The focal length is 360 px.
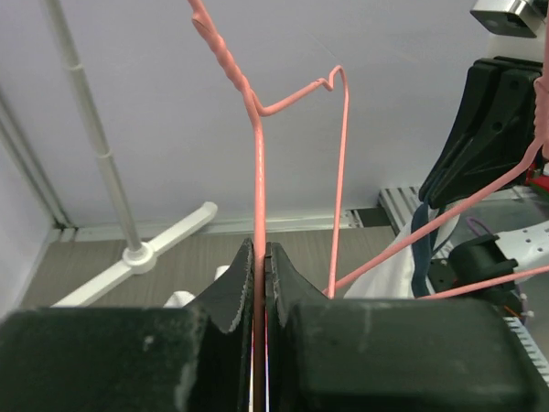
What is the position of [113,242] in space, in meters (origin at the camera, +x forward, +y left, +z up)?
(0.724, 0.328, -0.073)

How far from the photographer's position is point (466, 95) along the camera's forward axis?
1.013ft

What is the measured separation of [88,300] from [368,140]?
1.984ft

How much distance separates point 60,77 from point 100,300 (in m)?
0.385

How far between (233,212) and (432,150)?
0.453 metres

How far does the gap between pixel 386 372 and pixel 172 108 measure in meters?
0.672

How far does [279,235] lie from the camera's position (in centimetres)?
73.7

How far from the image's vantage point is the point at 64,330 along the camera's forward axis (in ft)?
0.106

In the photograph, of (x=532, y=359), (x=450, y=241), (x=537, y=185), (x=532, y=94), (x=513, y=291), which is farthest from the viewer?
(x=537, y=185)

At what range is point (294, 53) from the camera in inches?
23.60

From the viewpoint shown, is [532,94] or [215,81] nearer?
[532,94]

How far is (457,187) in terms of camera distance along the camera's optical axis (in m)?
0.309

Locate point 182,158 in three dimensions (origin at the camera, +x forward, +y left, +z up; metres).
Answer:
(0.719, 0.185, 0.095)

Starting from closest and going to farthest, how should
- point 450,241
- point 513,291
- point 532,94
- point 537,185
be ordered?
point 532,94 < point 513,291 < point 450,241 < point 537,185

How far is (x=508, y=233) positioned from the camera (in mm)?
523

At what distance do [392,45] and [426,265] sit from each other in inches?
16.92

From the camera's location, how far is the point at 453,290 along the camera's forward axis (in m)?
0.550

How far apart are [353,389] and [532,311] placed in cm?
73.4

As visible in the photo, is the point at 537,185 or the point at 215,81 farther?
the point at 537,185

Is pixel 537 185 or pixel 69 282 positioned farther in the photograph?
pixel 537 185

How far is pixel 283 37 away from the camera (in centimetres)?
57.9

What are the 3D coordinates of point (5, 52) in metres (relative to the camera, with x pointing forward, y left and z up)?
(0.551, 0.422, 0.241)

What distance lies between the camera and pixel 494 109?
0.289 m
